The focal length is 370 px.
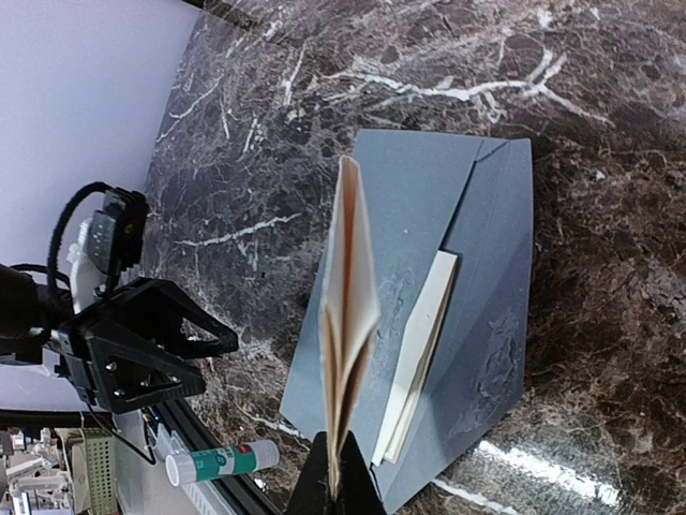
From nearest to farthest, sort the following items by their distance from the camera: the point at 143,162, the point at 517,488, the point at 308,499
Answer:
the point at 308,499, the point at 517,488, the point at 143,162

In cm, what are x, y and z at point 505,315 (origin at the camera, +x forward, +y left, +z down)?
(16.0, -8.2, 2.7)

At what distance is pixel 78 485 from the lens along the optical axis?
0.621m

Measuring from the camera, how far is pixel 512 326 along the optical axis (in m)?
0.156

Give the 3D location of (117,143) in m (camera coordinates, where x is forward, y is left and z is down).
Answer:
(0.642, 0.443, -0.236)

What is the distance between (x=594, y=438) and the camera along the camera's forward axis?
119 mm

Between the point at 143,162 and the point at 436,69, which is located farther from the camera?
the point at 143,162

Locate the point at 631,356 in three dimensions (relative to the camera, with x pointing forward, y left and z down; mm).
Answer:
(115, -125, 41)

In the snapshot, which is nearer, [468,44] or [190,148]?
[468,44]

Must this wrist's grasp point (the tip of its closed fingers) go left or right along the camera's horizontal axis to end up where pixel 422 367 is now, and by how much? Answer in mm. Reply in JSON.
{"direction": "right", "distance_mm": 47}

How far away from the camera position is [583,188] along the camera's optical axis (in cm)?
14.0

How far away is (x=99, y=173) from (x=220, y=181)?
422mm

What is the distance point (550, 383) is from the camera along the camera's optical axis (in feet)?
0.459

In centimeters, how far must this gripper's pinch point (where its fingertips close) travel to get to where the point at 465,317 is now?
10.6

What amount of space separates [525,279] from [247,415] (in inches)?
10.18

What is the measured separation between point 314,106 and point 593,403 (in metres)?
0.284

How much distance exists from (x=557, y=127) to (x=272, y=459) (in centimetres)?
29.6

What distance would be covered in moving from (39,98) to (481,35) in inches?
30.11

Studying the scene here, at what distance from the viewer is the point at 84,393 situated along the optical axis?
20.4 centimetres

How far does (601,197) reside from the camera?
0.437 ft

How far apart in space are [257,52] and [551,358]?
1.407ft

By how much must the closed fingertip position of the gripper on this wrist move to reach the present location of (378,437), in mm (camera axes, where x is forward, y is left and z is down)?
(105, -27, 54)

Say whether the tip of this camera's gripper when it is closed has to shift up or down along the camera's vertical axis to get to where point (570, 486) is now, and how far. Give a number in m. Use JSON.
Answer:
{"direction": "down", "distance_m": 0.052}

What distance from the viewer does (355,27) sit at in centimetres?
26.9

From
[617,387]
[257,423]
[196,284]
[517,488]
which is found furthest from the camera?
[196,284]

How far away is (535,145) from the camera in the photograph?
6.25 inches

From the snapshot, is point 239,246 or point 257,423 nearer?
point 257,423
